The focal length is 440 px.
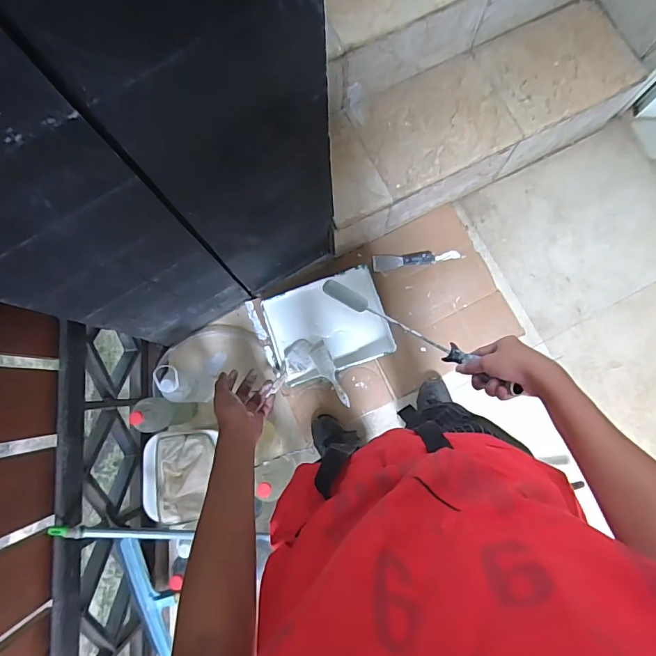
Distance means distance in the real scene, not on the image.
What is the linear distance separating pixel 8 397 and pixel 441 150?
1.159 meters

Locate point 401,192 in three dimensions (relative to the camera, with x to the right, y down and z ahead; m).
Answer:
(0.195, -0.360, 1.165)

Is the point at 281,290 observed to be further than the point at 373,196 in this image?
Yes

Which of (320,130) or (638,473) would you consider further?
(320,130)

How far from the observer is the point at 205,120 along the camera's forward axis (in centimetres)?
58.3

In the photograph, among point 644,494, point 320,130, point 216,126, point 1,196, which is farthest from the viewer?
point 320,130

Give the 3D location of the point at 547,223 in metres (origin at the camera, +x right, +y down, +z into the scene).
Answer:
(0.702, -0.334, 1.406)

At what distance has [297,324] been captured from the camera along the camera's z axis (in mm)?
1361

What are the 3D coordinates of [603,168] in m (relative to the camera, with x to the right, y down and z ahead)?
(0.884, -0.513, 1.408)

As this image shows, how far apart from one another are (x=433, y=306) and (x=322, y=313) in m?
0.349

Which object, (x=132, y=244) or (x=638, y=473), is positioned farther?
(x=132, y=244)

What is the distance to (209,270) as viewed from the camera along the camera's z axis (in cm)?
104.5

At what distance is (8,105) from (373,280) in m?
1.012

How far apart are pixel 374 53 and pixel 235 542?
1.093 metres

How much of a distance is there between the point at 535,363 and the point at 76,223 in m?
0.654

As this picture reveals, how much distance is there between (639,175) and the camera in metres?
1.405

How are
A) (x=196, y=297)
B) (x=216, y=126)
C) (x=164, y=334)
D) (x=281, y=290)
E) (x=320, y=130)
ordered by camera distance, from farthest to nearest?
1. (x=281, y=290)
2. (x=164, y=334)
3. (x=196, y=297)
4. (x=320, y=130)
5. (x=216, y=126)

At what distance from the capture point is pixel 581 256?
1385 mm

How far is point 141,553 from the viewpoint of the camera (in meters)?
1.072

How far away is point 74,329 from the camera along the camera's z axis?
0.999 metres

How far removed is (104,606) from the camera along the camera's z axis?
1.316 meters

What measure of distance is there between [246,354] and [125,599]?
73.4 centimetres

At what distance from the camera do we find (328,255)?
4.546 feet
